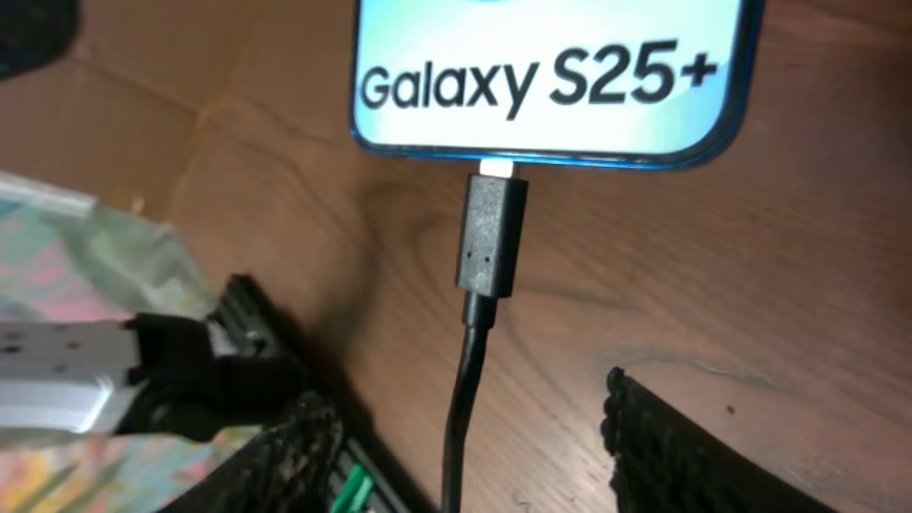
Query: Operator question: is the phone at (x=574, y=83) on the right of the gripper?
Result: yep
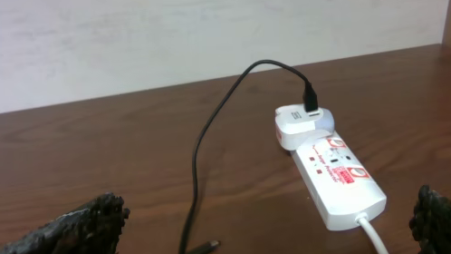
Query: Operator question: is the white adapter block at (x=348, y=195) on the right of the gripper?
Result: yep
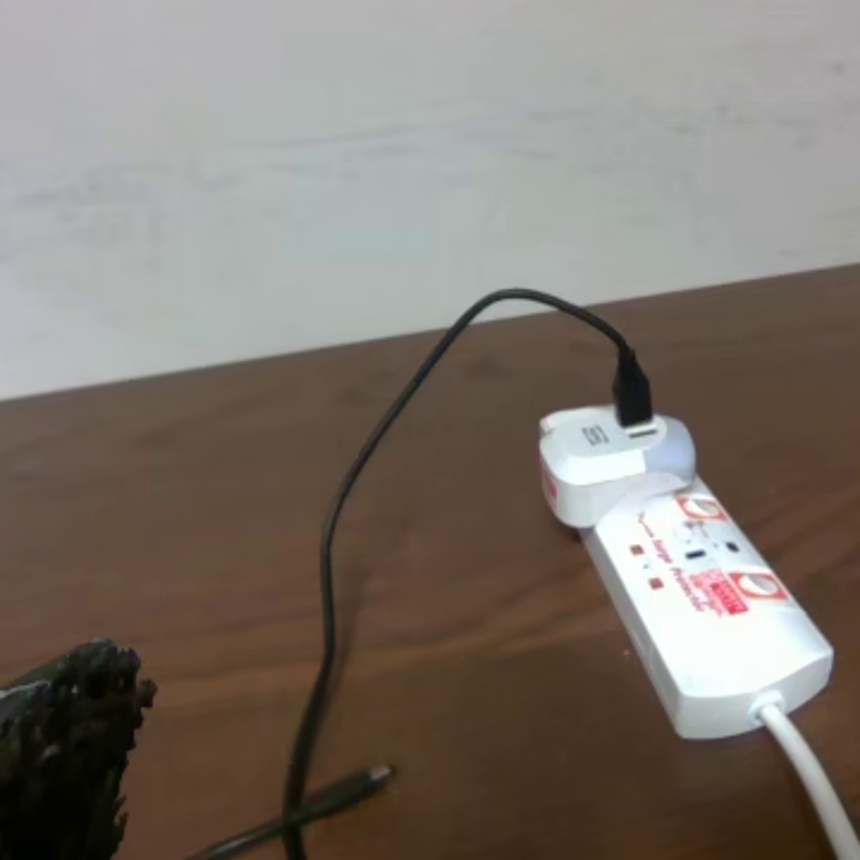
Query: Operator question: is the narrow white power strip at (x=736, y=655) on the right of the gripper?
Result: yep
